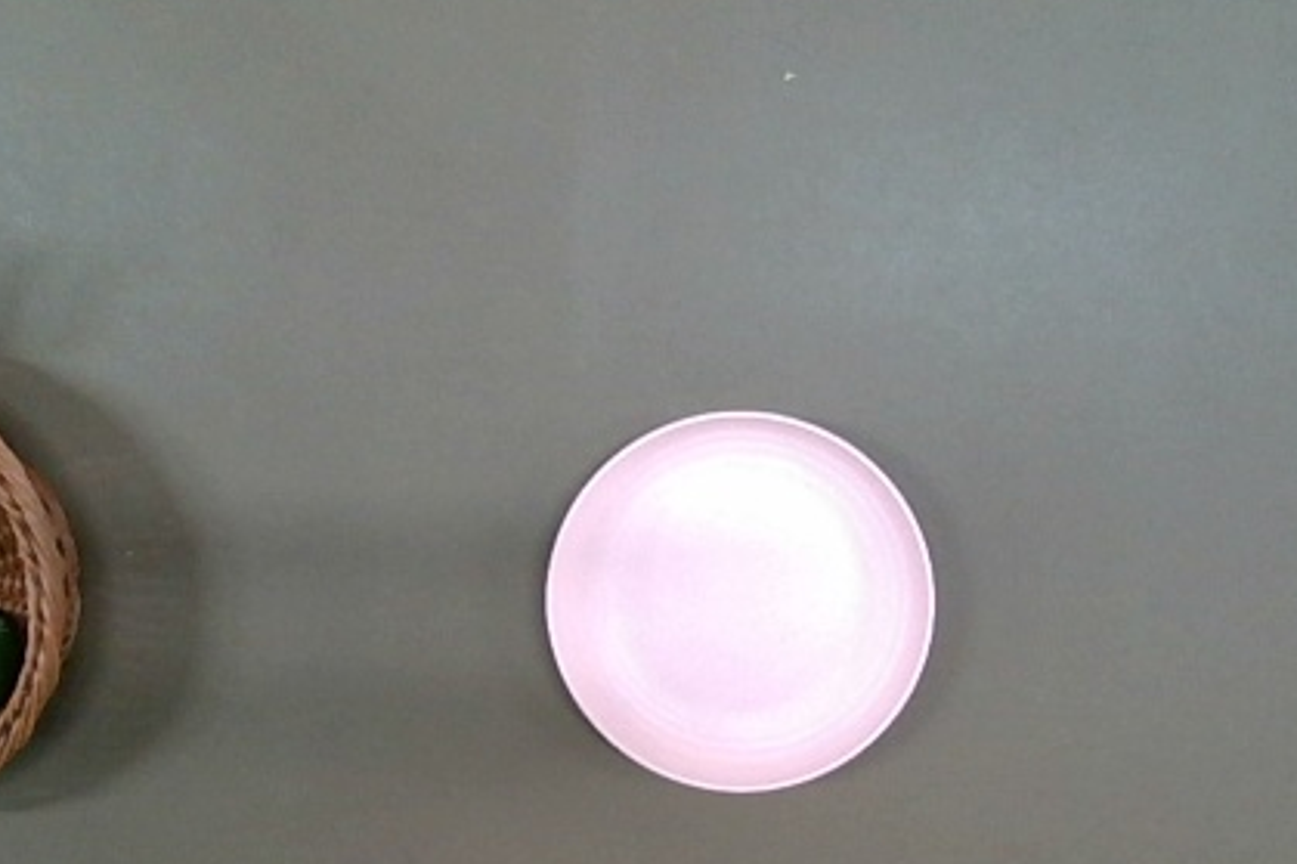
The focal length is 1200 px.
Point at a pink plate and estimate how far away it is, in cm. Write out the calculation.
Position in the image: (741, 596)
Edge pixels: (605, 736), (875, 466)
Size in pixels = √((875 − 605)² + (736 − 466)²) = 382 px
Physical size ≈ 19.8 cm
Depth = focal length × physical size ÷ size in pixels = 1200 × 19.8 ÷ 382 = 62.2 cm
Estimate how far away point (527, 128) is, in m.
0.599
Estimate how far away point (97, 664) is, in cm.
65.1
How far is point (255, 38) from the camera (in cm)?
59.5
